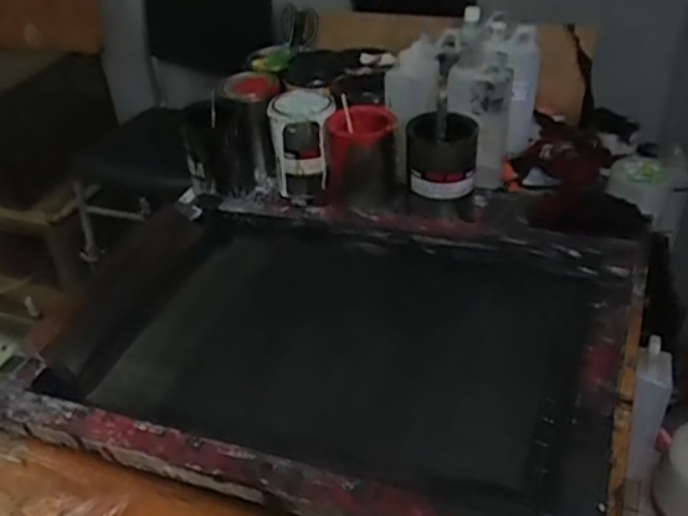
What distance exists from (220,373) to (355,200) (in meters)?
0.35

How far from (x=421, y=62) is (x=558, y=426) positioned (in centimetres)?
59.3

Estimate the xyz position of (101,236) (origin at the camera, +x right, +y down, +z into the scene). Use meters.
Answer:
(-0.508, -0.045, 1.449)

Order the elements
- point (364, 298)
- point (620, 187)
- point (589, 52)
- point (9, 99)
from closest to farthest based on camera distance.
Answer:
point (364, 298)
point (620, 187)
point (589, 52)
point (9, 99)

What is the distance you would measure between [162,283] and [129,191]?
50.2cm

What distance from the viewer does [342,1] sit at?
1223mm

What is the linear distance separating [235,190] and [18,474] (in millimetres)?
516

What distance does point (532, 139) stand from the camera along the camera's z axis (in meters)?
1.17

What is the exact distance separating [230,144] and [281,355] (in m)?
0.35

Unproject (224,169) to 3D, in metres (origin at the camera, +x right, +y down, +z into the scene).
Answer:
(-0.186, -0.138, 1.077)

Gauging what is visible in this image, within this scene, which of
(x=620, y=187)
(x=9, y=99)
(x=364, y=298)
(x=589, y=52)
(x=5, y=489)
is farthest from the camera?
(x=9, y=99)

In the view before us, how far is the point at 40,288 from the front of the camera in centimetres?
170.7

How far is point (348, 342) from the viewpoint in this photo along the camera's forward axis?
36.44 inches

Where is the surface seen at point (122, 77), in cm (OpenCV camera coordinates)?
(-51.5, -42.0, 160.9)

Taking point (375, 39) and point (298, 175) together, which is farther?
point (375, 39)

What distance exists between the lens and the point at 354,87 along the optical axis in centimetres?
110.2

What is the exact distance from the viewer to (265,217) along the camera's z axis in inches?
39.85

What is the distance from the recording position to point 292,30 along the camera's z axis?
1221 millimetres

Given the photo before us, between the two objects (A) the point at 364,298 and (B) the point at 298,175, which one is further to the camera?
(B) the point at 298,175

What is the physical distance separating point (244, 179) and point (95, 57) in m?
0.70

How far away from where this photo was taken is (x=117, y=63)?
5.217 ft

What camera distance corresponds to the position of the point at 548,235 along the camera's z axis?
2.944ft
